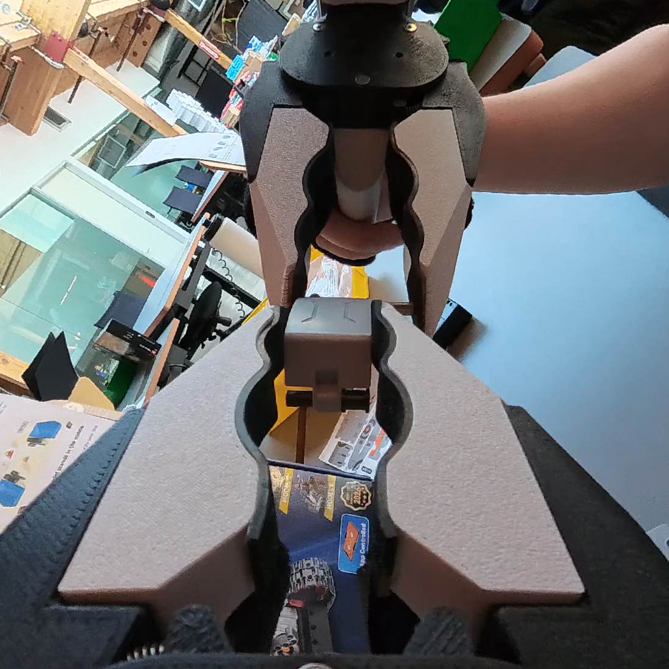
The scene depth at the boxy grey plastic block at [326, 349] is 5.3 in.
The surface at [647, 24] appears at a camera distance of 39.0 in.
The distance from the surface at [566, 222] to the boxy grey plastic block at [326, 349] is 18.1 in.
Relative to the camera, the surface at [48, 396] sits at a depth of 70.6 in.
In camera coordinates, the surface at [339, 312] has a depth of 5.7 in.
